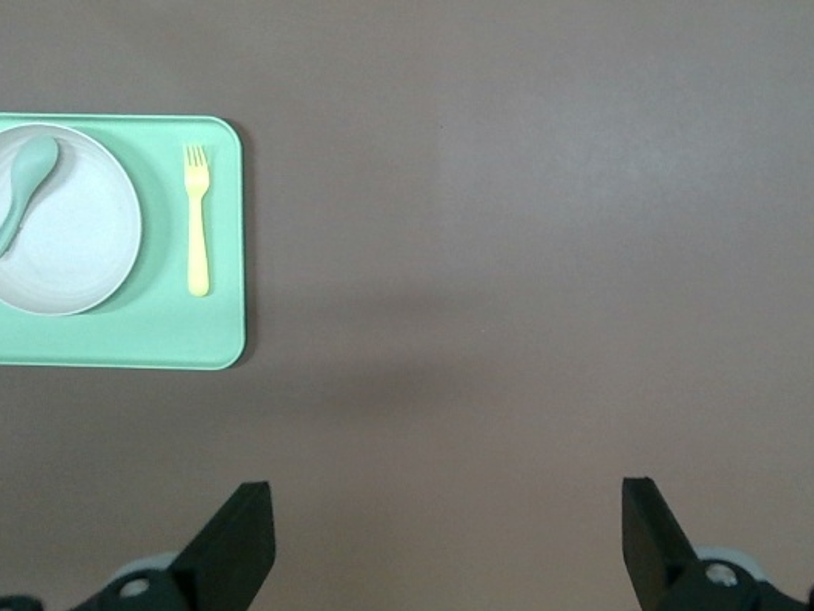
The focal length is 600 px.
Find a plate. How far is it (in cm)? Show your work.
Position in the image: (72, 254)
Edges: (66, 128), (66, 313)
Span in pixels = 313 - 128 = 185 px
True span ≈ 19.3 cm
Depth = focal length · true span / span in pixels = 600 · 19.3 / 185 = 62.6 cm
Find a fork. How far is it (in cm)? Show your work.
Position in the image: (195, 161)
Edges: (197, 145), (197, 295)
Span in pixels = 295 - 145 = 150 px
True span ≈ 15.7 cm
Depth = focal length · true span / span in pixels = 600 · 15.7 / 150 = 62.8 cm
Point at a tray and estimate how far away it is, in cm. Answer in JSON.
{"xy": [151, 324], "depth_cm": 63.2}
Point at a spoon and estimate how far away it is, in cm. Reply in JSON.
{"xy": [34, 161], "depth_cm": 59.6}
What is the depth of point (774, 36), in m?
0.592
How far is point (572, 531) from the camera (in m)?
0.647
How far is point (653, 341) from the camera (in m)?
0.625
